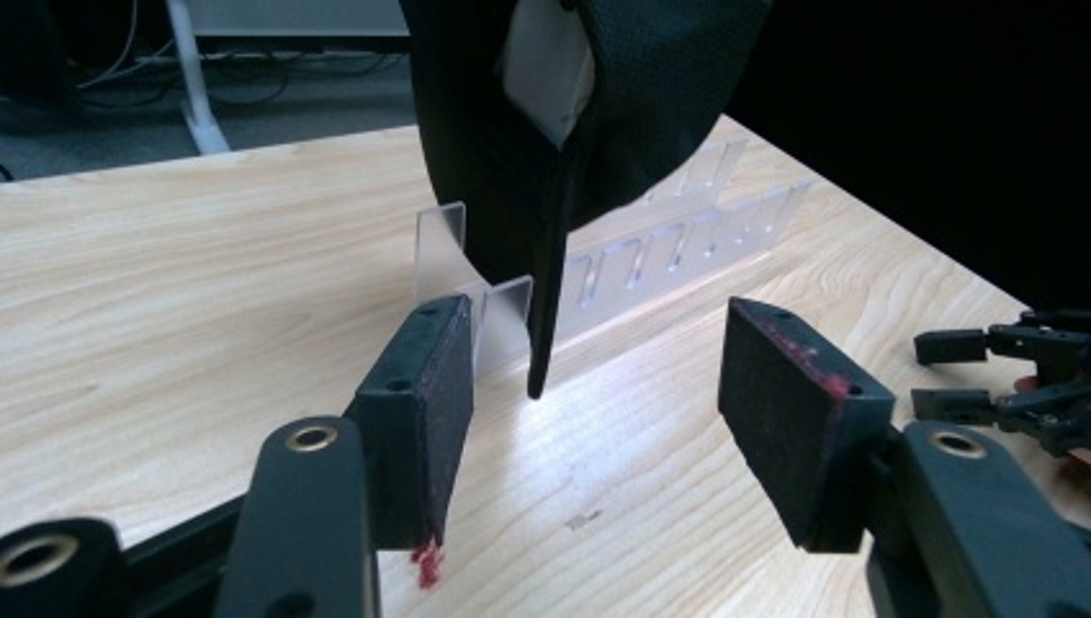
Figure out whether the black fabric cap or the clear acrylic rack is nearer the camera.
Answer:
black fabric cap
